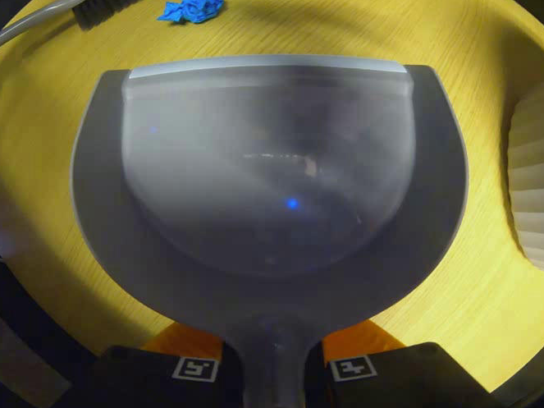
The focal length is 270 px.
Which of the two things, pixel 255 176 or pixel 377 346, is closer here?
pixel 377 346

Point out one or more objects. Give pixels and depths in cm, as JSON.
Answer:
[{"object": "dustpan", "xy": [269, 181], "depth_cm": 14.9}]

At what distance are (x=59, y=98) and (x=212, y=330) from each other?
24.6 centimetres

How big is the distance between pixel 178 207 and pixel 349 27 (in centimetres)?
19.7

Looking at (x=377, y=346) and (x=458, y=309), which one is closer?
(x=377, y=346)

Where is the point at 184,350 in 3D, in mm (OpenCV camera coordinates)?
(-32, 64, 82)

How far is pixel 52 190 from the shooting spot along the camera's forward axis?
162 mm

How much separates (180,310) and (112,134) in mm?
121

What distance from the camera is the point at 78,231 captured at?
0.160 m

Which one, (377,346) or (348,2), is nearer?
(377,346)

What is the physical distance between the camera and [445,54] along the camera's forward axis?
5.98 inches

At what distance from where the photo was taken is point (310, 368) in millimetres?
75

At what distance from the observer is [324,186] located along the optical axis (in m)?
0.150

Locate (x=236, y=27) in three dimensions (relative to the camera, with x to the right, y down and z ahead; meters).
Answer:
(-0.027, -0.153, 0.158)

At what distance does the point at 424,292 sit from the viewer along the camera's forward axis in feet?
0.492

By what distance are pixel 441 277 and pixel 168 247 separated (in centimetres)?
18.0

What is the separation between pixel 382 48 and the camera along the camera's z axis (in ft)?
0.509

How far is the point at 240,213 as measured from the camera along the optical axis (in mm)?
149
